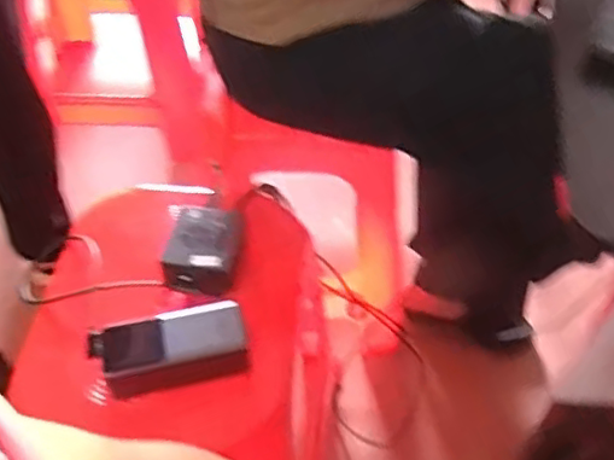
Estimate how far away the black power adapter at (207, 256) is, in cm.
73.9
